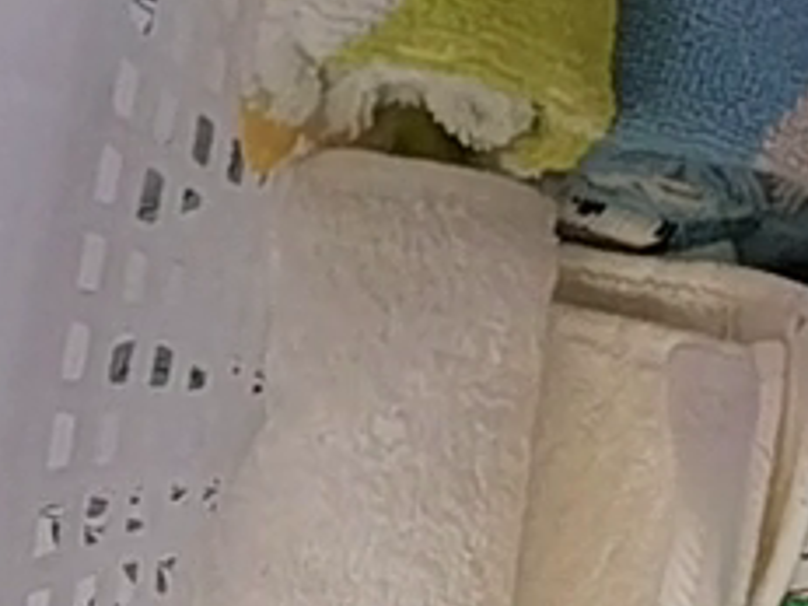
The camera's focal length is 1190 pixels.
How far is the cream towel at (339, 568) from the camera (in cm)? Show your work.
Physical size ~ 4.4 cm
Endpoints: (214, 542), (509, 605)
Apparent size = sqrt((509 - 214)**2 + (605 - 542)**2) = 302 px
Depth = focal length * physical size / apparent size = 1190 * 4.4 / 302 = 17.3 cm
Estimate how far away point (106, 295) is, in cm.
13.7
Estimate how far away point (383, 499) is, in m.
0.16
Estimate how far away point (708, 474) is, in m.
0.16
